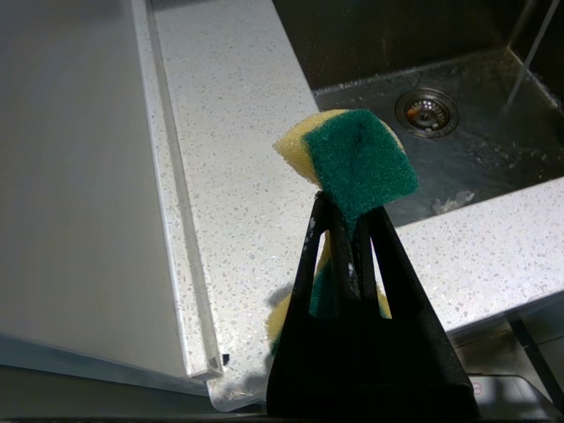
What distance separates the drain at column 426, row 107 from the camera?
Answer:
About 716 mm.
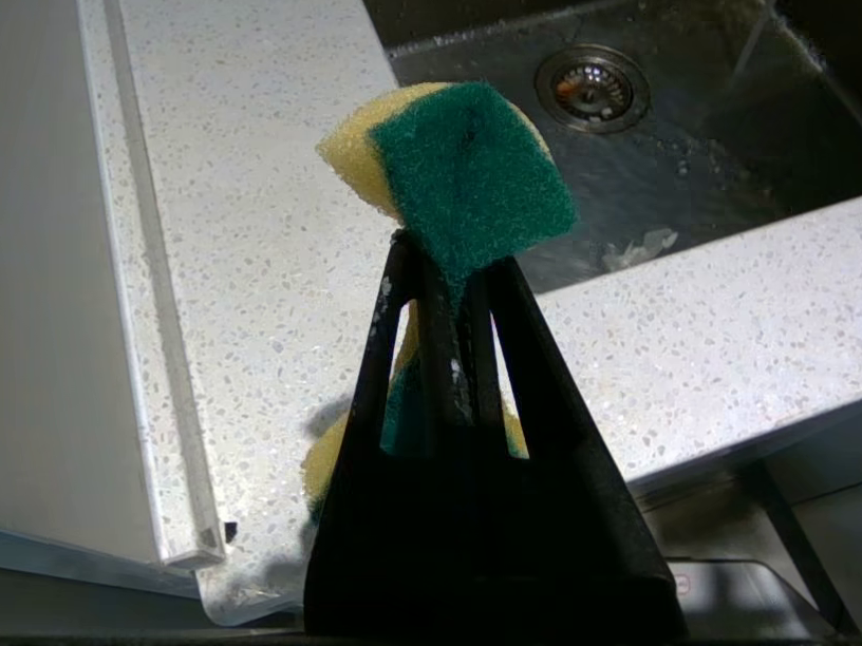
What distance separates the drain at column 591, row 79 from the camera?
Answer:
About 716 mm.
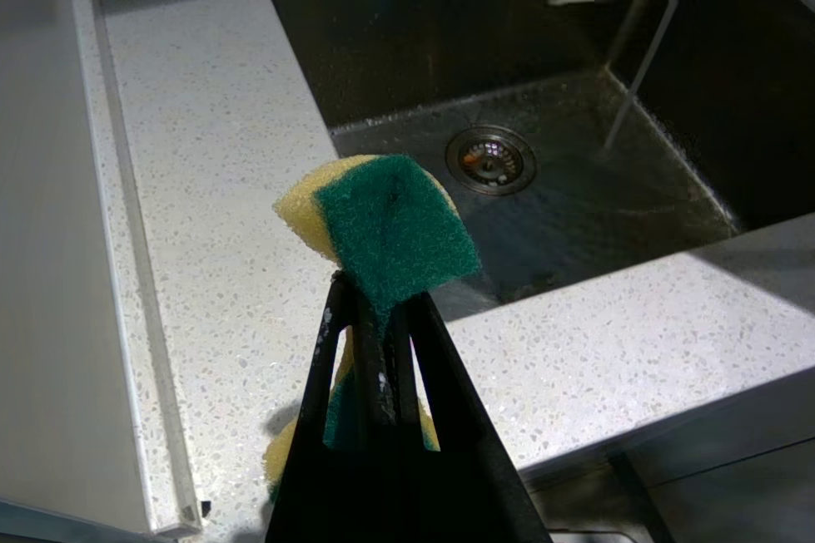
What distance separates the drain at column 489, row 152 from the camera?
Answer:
About 719 mm.
